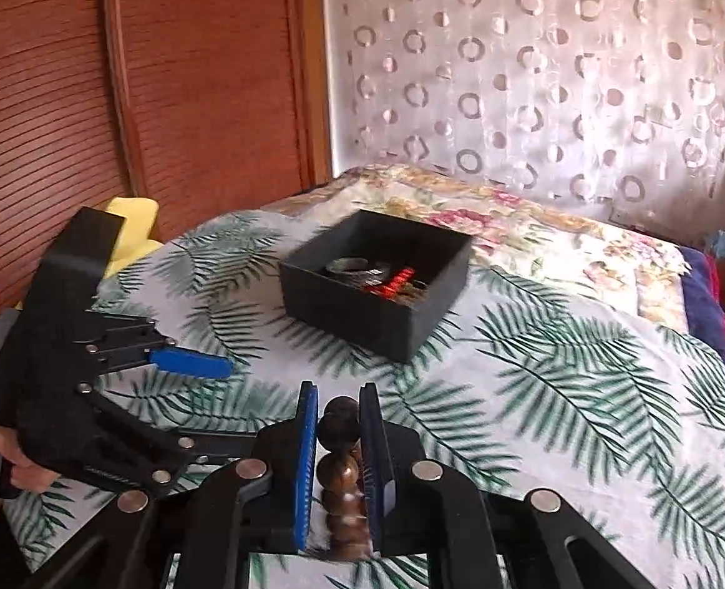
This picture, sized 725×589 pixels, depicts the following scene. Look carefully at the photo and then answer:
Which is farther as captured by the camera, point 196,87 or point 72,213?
point 196,87

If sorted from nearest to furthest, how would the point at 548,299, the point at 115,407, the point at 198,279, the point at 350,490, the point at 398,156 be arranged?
the point at 350,490
the point at 115,407
the point at 548,299
the point at 198,279
the point at 398,156

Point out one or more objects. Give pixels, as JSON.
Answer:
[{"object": "silvery bangle", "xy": [356, 270]}]

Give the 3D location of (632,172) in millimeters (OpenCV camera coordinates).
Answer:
(1399, -625, 1543)

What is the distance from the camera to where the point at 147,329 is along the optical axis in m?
0.24

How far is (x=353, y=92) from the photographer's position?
2134mm

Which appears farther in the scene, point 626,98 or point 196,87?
point 626,98

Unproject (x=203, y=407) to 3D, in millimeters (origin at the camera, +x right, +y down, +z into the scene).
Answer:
(-116, 83, 257)

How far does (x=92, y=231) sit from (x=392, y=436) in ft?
0.48

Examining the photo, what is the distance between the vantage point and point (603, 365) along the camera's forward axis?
272 mm

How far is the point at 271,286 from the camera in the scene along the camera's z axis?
15.18 inches

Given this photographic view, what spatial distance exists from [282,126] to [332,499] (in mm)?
1366

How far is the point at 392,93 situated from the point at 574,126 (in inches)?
41.15

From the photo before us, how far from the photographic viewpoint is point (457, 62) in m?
1.74

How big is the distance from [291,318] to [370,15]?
7.215 ft

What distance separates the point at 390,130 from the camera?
85.19 inches

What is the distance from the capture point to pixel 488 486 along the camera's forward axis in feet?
0.66

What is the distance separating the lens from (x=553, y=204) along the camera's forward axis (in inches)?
74.36
